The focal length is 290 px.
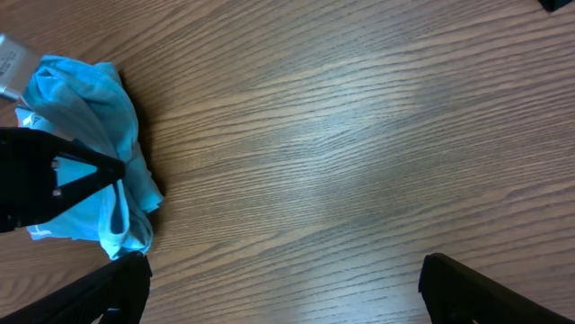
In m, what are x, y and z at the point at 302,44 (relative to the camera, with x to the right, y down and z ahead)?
(0.019, -0.125, 0.313)

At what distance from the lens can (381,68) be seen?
296 millimetres

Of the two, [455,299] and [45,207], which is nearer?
[455,299]

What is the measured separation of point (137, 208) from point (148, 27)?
21.8cm

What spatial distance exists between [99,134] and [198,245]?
0.163 m

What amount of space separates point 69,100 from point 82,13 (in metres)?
0.159

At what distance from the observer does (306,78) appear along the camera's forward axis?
0.313 metres

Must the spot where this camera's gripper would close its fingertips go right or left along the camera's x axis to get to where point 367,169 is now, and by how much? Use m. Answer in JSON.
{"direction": "right", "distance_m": 0.085}

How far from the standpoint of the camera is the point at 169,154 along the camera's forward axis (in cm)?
35.2

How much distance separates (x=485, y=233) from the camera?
0.913ft

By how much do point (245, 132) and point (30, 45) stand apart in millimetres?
335

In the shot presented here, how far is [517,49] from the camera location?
269mm

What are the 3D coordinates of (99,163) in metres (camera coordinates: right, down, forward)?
(-0.161, 0.002, 0.251)

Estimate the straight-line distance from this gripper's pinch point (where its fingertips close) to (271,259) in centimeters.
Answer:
24.4

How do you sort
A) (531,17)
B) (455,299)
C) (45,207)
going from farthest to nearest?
1. (531,17)
2. (45,207)
3. (455,299)

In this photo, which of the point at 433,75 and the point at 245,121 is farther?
the point at 245,121

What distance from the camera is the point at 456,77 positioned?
0.922ft

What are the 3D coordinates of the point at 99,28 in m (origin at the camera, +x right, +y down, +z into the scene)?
(-0.238, -0.170, 0.370)

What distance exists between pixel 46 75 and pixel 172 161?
0.154 m

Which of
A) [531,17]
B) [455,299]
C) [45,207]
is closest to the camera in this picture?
[455,299]

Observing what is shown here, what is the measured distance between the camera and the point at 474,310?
0.229 ft

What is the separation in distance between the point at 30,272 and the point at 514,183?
0.601 meters

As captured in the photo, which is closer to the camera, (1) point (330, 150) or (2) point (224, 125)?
(1) point (330, 150)

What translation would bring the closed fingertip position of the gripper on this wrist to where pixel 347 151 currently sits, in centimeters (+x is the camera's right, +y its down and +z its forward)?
(6.5, -4.4, 21.1)

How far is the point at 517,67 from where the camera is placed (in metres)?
0.270

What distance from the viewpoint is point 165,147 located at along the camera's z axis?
13.88 inches

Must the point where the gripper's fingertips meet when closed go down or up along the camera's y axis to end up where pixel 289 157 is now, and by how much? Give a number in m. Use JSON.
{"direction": "up", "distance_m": 0.038}
